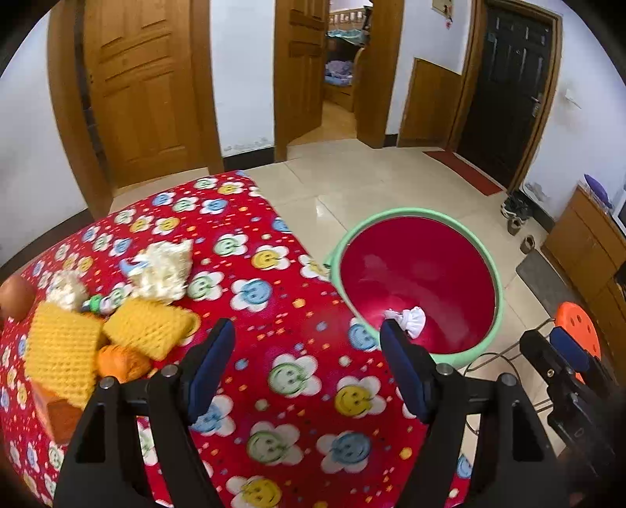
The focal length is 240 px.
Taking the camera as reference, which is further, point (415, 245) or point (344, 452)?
point (415, 245)

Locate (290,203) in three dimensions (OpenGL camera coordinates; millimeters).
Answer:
(-104, 298, -1258)

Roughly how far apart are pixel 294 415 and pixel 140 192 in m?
1.741

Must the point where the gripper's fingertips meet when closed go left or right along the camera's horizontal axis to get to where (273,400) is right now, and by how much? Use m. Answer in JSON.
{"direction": "left", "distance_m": 0.026}

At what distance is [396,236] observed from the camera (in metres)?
0.368

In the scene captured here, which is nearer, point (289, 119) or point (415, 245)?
point (415, 245)

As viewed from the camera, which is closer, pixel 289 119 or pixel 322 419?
pixel 322 419

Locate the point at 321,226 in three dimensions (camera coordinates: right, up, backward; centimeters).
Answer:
(5.8, 15.2, -114.0)

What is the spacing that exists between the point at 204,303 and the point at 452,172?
7.085ft

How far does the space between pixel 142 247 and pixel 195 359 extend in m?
0.250

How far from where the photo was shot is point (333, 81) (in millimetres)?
2788

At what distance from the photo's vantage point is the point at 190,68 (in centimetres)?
95.8

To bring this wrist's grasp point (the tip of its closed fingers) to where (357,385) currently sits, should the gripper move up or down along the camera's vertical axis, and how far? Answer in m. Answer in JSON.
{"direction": "down", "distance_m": 0.063}

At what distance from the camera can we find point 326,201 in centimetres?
128.3

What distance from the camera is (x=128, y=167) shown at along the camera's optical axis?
126.9 cm

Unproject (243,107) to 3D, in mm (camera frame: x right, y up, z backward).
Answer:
(-389, 888, -1168)

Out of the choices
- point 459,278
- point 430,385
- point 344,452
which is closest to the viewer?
point 430,385

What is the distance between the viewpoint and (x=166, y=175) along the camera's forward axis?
1.442m

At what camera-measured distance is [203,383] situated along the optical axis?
7.1 cm

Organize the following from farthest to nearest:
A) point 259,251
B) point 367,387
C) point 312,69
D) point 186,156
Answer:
point 312,69 → point 186,156 → point 259,251 → point 367,387

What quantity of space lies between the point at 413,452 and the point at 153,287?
0.823ft

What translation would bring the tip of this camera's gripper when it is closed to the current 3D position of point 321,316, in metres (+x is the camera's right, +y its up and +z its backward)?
(0.010, -0.015, -0.075)

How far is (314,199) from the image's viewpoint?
129.1cm

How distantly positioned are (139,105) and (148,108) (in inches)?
2.98

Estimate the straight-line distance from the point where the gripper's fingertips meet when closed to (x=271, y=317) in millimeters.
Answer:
81

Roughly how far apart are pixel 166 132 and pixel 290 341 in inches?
65.56

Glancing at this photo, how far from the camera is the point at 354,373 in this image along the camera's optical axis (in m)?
0.172
